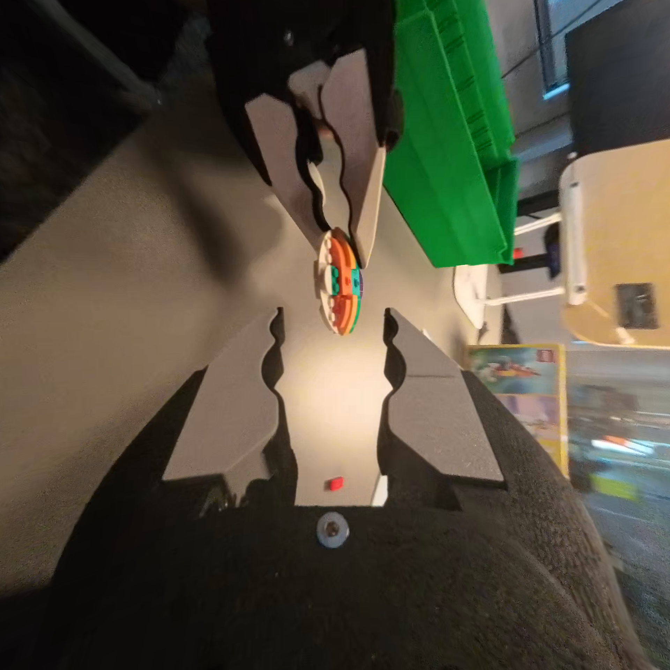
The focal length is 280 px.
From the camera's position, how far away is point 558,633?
0.039m

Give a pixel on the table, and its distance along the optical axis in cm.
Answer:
(109, 290), 13.8 cm

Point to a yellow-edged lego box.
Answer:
(518, 391)

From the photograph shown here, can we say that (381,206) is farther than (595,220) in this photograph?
No

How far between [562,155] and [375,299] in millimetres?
2631

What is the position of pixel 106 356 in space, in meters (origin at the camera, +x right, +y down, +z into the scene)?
(-0.110, 0.011, 0.136)

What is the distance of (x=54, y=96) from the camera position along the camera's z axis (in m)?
0.203

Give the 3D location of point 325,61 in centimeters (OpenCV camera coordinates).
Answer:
(-0.5, -13.7, 14.1)

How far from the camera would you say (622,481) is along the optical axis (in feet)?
14.085

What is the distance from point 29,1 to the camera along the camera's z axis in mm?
201

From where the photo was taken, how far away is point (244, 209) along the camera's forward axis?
19.6 centimetres

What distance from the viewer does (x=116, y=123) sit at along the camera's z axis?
0.779ft

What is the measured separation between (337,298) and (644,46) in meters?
1.437

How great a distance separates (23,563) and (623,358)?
228.16 inches

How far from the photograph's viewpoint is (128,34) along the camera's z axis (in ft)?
0.744

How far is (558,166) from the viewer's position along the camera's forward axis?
6.893ft

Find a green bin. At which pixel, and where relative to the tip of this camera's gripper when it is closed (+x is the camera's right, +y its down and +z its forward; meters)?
(453, 145), offset (0.110, -0.162, 0.107)

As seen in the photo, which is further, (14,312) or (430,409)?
(14,312)

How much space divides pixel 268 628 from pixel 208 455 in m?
0.037

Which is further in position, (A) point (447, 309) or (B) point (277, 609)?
(A) point (447, 309)
